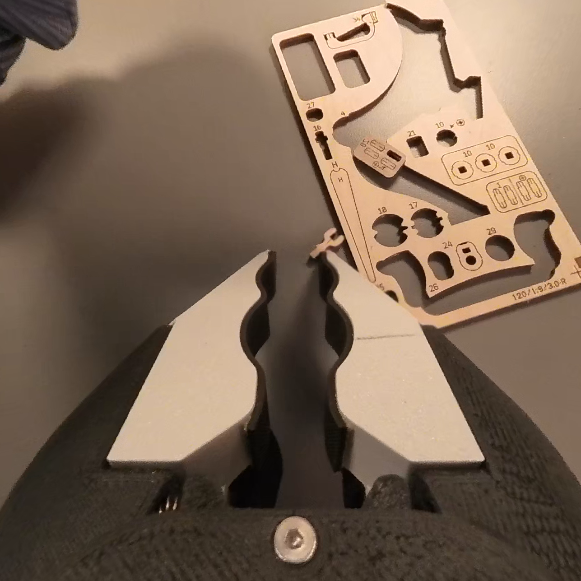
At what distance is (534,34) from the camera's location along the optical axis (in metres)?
0.18

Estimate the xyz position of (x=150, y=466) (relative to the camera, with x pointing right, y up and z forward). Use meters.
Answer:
(-0.024, -0.031, 0.064)

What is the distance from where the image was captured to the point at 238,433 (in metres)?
0.07

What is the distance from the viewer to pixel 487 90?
0.555 ft

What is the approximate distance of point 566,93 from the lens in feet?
0.56

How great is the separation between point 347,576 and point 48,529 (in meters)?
0.04

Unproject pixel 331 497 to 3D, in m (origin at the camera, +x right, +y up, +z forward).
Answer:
(0.015, -0.075, 0.131)

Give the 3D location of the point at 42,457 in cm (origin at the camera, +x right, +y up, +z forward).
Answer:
(-4.4, -3.0, 6.6)

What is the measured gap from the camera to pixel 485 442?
0.217 feet

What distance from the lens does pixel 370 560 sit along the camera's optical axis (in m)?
0.05

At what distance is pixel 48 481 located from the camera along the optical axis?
6.2 cm

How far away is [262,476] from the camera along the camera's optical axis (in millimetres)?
134

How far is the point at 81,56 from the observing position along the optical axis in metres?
0.19
